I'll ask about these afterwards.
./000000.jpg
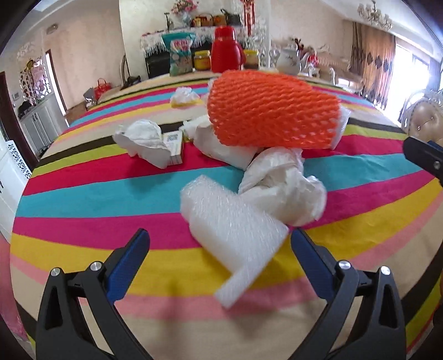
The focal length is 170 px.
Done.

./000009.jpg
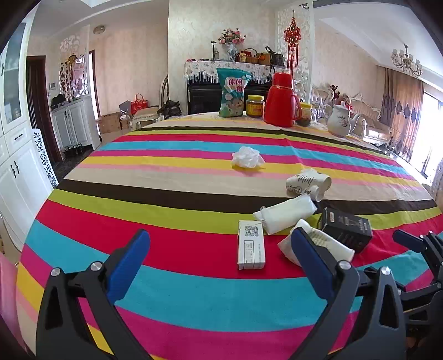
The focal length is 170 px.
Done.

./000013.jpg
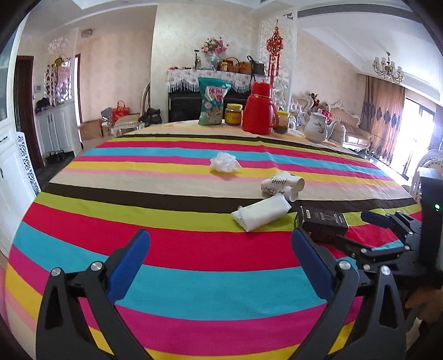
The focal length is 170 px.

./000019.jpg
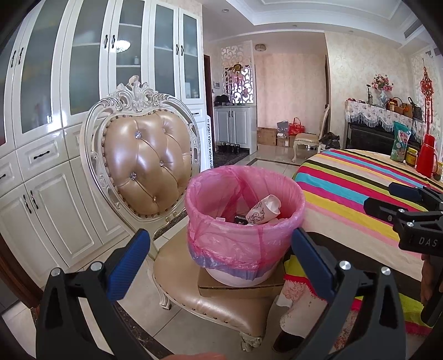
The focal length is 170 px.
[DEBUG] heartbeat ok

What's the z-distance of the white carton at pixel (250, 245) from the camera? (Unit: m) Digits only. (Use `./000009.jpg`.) 0.191
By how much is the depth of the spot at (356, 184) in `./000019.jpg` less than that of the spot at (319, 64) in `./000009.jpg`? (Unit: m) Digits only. 2.058
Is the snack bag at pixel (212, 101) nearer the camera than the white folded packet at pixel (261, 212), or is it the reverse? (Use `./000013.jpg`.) white folded packet
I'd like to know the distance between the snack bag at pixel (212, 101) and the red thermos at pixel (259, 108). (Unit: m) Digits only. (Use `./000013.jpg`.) 0.213
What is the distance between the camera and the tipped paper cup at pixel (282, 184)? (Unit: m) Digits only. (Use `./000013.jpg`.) 0.299
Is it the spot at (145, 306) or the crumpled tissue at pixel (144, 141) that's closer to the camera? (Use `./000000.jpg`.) spot at (145, 306)
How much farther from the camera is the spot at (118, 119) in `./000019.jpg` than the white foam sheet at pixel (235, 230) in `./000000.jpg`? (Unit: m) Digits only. 0.356
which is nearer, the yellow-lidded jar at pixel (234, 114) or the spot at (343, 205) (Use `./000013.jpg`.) spot at (343, 205)
